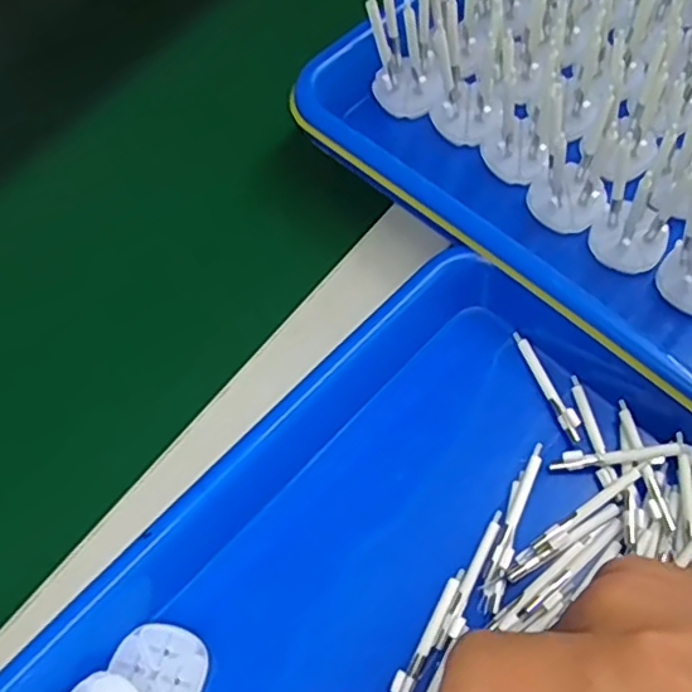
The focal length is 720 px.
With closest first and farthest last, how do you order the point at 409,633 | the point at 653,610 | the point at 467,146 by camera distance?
the point at 653,610 → the point at 409,633 → the point at 467,146

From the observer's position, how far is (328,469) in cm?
32.5

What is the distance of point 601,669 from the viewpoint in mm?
149

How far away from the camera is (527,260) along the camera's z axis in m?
0.312

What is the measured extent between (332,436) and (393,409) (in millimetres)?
31

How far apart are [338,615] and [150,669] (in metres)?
0.073

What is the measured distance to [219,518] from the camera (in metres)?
0.321

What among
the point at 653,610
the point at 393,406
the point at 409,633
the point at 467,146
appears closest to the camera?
the point at 653,610

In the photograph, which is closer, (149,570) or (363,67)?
(149,570)

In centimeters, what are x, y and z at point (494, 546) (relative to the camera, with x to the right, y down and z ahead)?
(6.1, 8.2, 28.3)

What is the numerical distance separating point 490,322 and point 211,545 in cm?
15.9

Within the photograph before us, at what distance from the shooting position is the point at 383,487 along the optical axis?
320 mm

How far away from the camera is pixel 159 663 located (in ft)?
0.952

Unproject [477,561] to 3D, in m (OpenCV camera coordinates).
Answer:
(0.054, 0.088, 0.284)

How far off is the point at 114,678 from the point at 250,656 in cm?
4.9

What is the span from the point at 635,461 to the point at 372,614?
0.128 meters

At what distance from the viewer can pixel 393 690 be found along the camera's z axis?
10.68 inches

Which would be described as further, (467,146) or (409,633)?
(467,146)

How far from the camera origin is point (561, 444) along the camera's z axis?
30.1 cm

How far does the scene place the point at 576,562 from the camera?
274mm

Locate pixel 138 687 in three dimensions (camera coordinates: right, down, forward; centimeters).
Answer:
(-7.6, 13.0, 28.5)

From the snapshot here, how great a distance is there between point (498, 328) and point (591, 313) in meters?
0.052

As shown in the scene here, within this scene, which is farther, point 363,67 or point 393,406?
point 363,67
